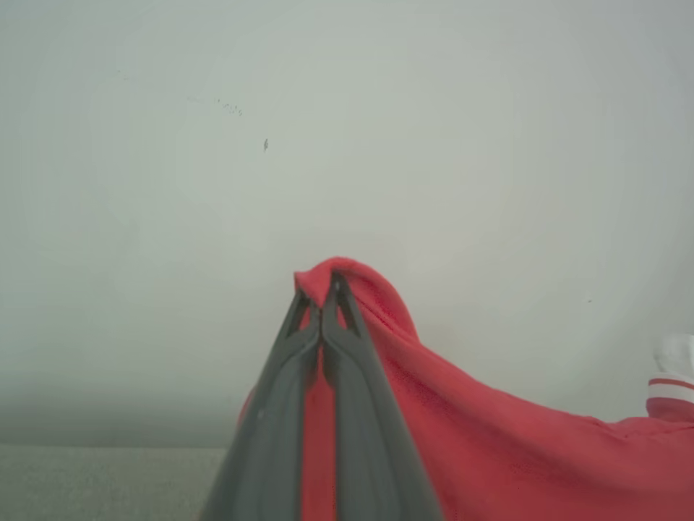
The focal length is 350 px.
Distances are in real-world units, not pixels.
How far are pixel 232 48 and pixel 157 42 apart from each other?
5.3 centimetres

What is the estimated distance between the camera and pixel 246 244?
1.081ft

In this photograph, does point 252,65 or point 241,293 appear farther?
point 241,293

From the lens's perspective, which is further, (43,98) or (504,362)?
(504,362)

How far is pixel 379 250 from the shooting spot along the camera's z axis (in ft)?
1.275

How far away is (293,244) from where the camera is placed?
1.141 feet

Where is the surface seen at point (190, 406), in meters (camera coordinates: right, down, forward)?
(-0.179, 0.168, 0.382)

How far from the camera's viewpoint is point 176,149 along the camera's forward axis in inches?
10.85

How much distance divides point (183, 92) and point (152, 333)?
221 millimetres

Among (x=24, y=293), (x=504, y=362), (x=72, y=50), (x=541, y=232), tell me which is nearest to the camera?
(x=72, y=50)

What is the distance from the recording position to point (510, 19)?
362 millimetres

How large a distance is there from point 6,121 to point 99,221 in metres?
0.091

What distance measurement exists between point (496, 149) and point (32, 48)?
415mm

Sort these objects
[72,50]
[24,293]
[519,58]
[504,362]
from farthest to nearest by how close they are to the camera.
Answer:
[504,362], [519,58], [24,293], [72,50]

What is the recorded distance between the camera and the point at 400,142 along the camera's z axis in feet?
1.142

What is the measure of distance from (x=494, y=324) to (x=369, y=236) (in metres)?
0.263

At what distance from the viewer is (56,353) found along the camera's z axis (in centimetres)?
29.8

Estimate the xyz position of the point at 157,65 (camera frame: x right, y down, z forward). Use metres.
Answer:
(-0.139, -0.144, 0.250)

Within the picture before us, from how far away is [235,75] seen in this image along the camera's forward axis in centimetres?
27.3

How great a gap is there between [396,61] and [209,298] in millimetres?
278

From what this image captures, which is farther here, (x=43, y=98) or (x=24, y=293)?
(x=24, y=293)

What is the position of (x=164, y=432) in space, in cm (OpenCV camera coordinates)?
(-21.3, 20.2, 38.3)

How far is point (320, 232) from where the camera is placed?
0.354 meters
